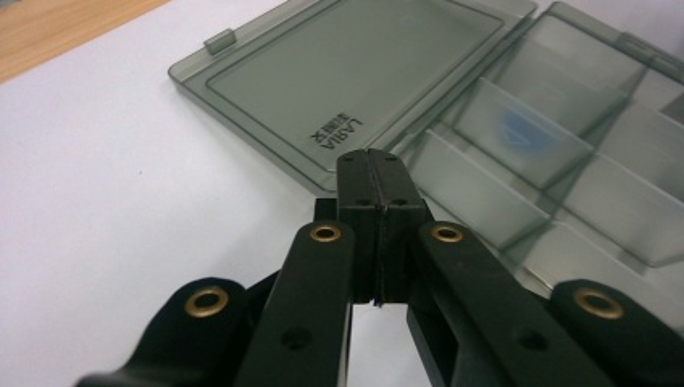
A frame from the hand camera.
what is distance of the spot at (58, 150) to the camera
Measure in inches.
7.3 inches.
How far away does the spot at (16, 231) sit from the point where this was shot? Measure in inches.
6.4 inches.
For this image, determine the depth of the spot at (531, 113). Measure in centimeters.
17.1 centimeters.
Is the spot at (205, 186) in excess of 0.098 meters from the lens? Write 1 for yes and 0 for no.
1
